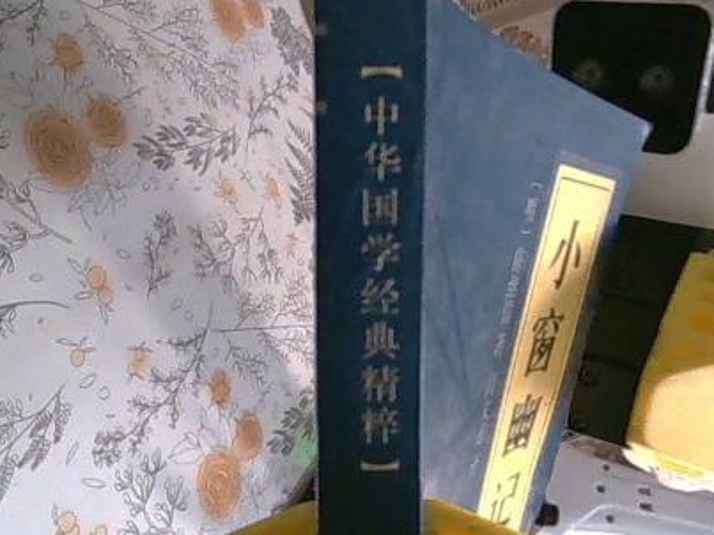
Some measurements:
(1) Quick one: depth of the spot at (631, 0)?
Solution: That's 18.1 cm.
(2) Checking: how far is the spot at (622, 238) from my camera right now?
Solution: Depth: 19.4 cm.
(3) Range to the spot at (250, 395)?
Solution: The spot at (250, 395) sits about 43.8 cm away.
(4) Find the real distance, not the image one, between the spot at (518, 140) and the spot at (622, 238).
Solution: The distance is about 9.6 cm.
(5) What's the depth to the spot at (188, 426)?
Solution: The spot at (188, 426) sits about 38.1 cm away.
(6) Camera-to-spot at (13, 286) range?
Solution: The spot at (13, 286) sits about 30.0 cm away.
